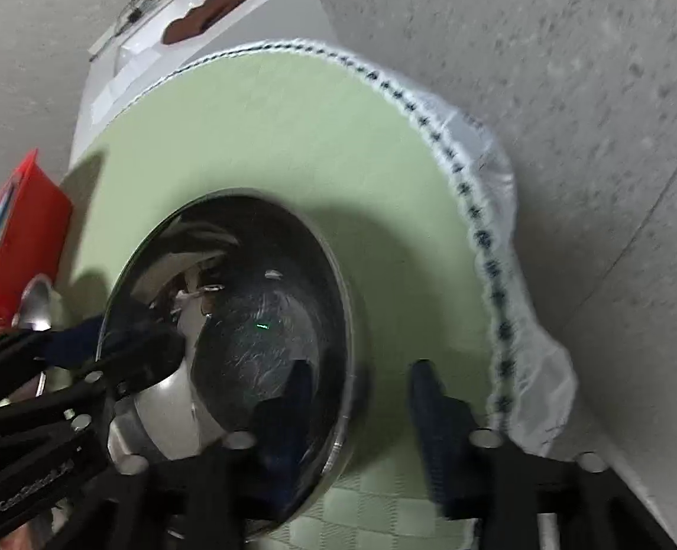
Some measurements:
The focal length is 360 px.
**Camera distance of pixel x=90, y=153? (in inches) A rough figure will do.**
I'd say 14 inches.

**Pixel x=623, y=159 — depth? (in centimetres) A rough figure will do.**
The camera is 23 centimetres from pixel x=623, y=159.

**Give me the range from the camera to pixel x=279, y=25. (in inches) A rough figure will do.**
It's roughly 22 inches from the lens.

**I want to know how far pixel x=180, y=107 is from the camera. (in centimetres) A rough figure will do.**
The camera is 28 centimetres from pixel x=180, y=107.

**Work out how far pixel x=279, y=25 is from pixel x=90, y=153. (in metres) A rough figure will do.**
0.42 metres

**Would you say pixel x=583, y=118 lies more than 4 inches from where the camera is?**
yes

